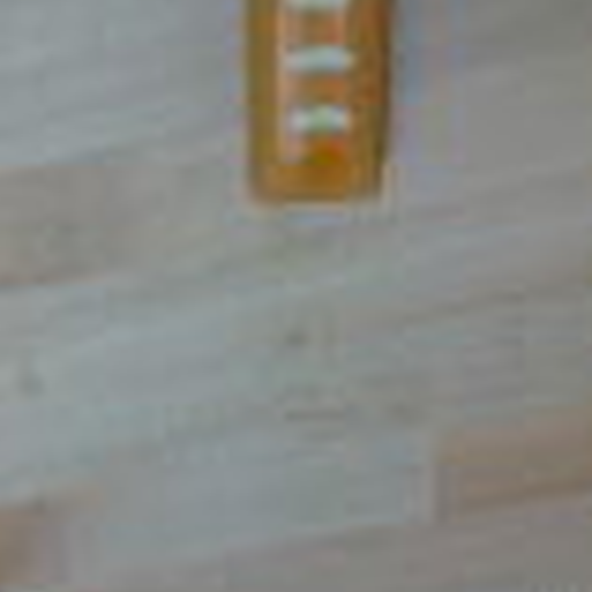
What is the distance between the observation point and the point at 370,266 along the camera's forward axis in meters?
0.36

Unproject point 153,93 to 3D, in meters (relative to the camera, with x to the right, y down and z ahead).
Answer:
(-0.051, -0.055, 0.332)

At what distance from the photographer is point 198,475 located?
0.39 meters

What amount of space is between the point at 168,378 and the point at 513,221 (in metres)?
0.14

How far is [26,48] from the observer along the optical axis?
325mm

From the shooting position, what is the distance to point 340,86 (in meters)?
0.32

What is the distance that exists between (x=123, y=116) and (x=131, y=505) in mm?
128

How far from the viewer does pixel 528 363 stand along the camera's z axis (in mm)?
379

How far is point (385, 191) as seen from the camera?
1.156ft

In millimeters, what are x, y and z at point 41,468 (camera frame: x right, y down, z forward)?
(-106, 54, 379)

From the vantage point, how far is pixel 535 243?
0.36 meters

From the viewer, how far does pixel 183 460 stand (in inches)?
15.07

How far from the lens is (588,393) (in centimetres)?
38.4

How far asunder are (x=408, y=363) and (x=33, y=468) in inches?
6.23

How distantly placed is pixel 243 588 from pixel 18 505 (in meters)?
0.10

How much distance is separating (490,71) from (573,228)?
2.26 inches

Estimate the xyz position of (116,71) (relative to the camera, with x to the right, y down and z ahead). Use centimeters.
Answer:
(-6.4, -6.0, 32.9)

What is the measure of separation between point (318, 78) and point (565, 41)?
90 millimetres
